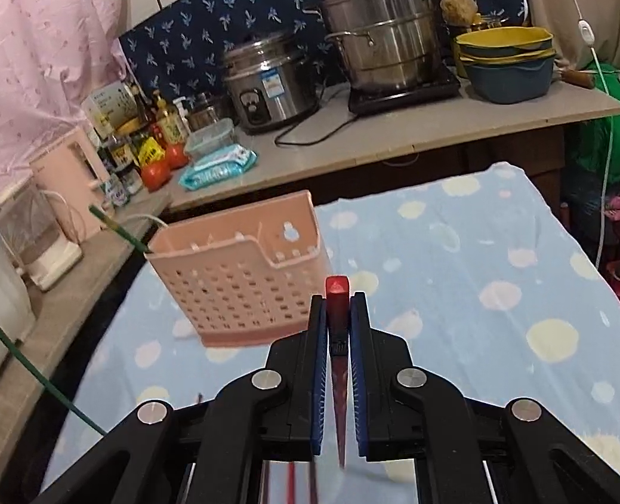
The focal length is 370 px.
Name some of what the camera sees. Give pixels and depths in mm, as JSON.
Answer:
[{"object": "red chopstick", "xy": [337, 298], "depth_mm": 111}, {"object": "pink slotted basket", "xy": [241, 280], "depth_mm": 371}]

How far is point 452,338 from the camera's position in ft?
1.131

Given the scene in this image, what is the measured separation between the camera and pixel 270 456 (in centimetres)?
6.9

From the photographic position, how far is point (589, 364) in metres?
0.256

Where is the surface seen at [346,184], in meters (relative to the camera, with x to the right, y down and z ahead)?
(0.084, -0.153, 0.834)

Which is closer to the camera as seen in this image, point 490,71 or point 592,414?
point 592,414

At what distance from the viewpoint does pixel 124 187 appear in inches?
38.41

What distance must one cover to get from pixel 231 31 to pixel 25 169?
80.5 centimetres

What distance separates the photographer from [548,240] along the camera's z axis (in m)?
0.391

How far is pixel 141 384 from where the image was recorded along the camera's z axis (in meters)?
0.426

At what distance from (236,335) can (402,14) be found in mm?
747

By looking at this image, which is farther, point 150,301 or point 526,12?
point 526,12

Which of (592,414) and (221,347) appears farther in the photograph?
(221,347)

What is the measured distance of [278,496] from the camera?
0.274 metres

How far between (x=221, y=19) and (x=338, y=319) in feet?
4.203

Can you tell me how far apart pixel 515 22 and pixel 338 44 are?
1.833 ft

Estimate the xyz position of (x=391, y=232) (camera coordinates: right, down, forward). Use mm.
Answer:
(114, -27, 514)

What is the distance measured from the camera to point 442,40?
86.5 centimetres
